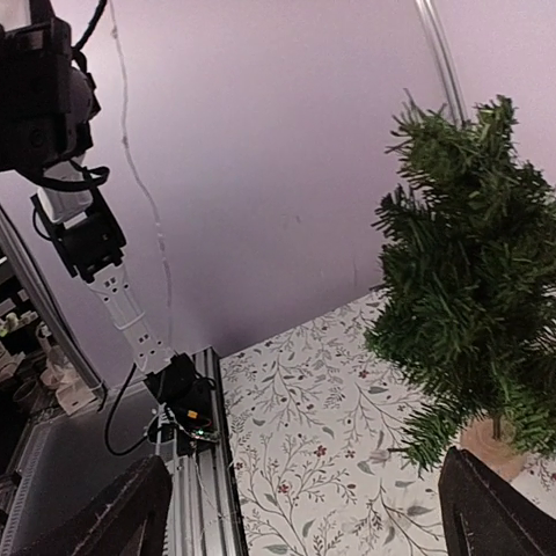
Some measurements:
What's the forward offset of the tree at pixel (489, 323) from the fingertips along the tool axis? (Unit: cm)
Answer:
14
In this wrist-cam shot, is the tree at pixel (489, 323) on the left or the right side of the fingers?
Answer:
right
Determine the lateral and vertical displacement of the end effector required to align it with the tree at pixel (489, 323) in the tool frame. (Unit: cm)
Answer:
right by 12; down by 4
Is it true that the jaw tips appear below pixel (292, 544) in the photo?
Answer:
no
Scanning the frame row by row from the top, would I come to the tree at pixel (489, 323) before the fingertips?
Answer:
yes
